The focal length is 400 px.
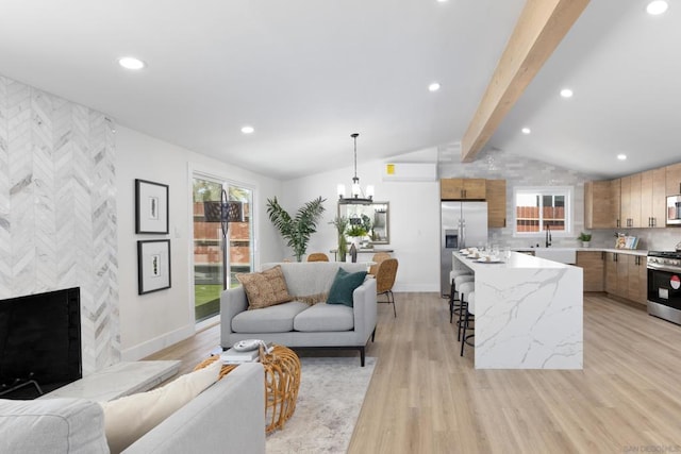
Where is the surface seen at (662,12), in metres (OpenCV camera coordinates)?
(2.36, -1.58, 2.92)

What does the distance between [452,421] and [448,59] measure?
3024mm

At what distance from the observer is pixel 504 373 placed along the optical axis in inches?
135

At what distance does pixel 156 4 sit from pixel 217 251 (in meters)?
3.85

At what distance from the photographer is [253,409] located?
63.1 inches

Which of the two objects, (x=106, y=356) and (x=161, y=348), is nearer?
(x=106, y=356)

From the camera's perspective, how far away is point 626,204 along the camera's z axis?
6773 millimetres

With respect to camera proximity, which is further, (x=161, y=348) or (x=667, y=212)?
(x=667, y=212)

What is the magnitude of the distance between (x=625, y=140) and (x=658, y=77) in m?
1.95

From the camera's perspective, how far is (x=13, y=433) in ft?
2.60

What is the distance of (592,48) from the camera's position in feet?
11.6

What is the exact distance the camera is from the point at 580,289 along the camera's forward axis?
351 centimetres

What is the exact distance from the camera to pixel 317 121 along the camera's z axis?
185 inches

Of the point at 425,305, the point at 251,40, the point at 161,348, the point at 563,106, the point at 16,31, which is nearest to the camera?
the point at 16,31

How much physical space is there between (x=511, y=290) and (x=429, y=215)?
4.26 metres

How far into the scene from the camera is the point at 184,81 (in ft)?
9.96

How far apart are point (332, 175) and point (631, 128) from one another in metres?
4.82

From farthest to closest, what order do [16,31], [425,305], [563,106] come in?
[425,305] → [563,106] → [16,31]

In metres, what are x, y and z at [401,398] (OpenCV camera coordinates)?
(0.45, 1.27, 2.94)

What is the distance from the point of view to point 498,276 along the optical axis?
3566 mm

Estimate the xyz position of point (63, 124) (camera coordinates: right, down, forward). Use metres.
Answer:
(-2.13, -0.79, 3.06)

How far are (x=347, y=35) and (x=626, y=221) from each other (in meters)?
6.36

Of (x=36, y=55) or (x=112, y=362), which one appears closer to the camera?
(x=36, y=55)
